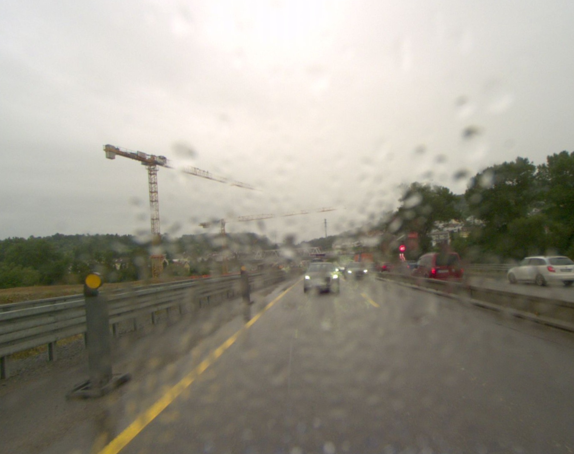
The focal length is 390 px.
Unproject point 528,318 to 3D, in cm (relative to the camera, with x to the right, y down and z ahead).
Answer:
(561, 213, 837)

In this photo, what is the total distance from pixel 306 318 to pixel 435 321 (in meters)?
3.54

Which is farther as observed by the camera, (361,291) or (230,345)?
(361,291)

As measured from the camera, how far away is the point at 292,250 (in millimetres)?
47782

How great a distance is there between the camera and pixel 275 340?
26.8ft

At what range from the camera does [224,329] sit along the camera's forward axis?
394 inches

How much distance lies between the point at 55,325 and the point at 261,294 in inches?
531

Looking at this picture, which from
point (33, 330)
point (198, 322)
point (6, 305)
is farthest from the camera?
point (6, 305)

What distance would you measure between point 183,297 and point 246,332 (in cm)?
413

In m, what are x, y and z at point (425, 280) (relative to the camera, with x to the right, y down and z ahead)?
(6.40, 2.49, 17.07)

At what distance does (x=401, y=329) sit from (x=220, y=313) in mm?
6486

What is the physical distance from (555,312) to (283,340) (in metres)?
5.61

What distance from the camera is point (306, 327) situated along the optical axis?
366 inches

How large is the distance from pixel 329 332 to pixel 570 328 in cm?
482

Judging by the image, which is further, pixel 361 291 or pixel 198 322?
pixel 361 291

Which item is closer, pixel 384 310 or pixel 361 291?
pixel 384 310

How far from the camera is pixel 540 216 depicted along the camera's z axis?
7463cm

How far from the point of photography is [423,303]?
1321 cm

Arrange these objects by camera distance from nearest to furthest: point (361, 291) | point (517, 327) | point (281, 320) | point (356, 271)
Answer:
point (517, 327), point (281, 320), point (361, 291), point (356, 271)

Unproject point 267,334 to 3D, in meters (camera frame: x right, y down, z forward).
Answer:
(-0.41, 2.52, 8.84)

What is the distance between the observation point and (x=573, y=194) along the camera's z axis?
247ft

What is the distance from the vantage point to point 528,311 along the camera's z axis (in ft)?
27.3

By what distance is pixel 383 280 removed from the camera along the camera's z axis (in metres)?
28.0
